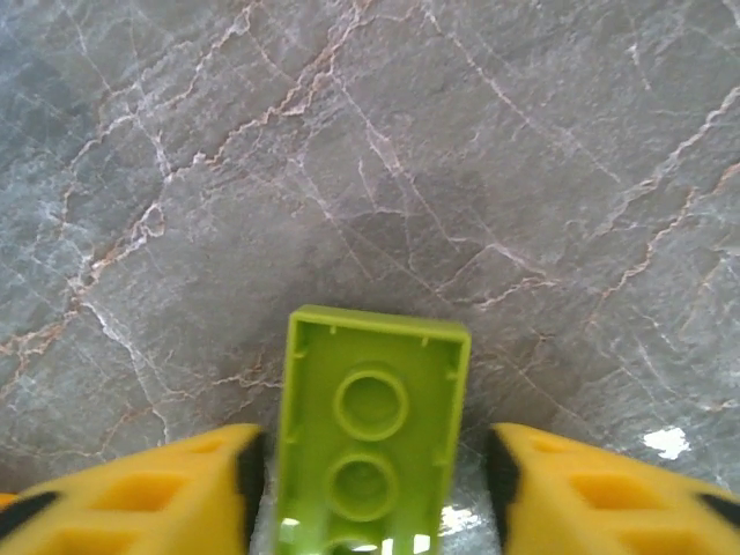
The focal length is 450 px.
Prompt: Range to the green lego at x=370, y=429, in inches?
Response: 3.3

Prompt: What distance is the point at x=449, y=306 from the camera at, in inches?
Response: 3.6

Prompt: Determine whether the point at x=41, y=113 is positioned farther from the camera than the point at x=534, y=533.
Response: Yes

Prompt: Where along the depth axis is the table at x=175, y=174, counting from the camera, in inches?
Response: 3.6

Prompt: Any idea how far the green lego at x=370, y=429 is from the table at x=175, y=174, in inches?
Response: 2.5

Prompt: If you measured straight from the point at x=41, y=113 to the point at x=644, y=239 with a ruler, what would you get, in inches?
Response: 4.9

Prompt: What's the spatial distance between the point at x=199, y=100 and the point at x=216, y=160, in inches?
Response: 0.5

